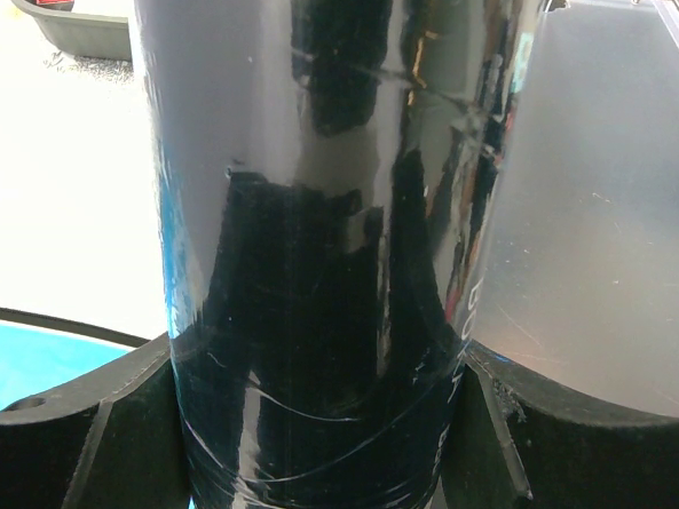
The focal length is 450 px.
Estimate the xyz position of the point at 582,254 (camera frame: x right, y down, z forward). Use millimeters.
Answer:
(240, 0, 450)

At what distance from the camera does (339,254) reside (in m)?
0.066

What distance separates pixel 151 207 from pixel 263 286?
14.55 inches

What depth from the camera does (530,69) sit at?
57.7 cm

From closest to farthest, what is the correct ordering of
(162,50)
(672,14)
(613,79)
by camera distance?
(162,50), (613,79), (672,14)

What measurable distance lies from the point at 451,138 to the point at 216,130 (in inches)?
1.31

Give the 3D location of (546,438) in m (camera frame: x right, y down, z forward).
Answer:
(0.031, 0.028, 0.067)

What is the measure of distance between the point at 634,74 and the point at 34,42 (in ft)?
2.392

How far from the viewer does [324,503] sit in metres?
0.089

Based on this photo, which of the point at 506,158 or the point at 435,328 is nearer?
the point at 435,328

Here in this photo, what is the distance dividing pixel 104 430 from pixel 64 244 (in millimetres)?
356

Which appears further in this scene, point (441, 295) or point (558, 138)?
point (558, 138)

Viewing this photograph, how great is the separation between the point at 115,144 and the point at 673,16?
792 mm

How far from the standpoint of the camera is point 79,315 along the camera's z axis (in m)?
0.343

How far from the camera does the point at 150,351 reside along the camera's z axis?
10.4cm

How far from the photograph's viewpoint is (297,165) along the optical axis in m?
0.061

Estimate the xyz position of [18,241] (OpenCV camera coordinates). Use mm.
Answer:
(-270, -11, 365)

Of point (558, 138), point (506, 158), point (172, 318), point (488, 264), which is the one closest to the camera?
point (172, 318)

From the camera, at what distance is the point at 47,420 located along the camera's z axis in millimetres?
59

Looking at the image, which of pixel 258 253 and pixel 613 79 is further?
pixel 613 79

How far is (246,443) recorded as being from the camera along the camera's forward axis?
8.5 centimetres

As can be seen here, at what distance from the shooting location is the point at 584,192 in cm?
49.1

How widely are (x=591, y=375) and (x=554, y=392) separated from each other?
14.25 inches
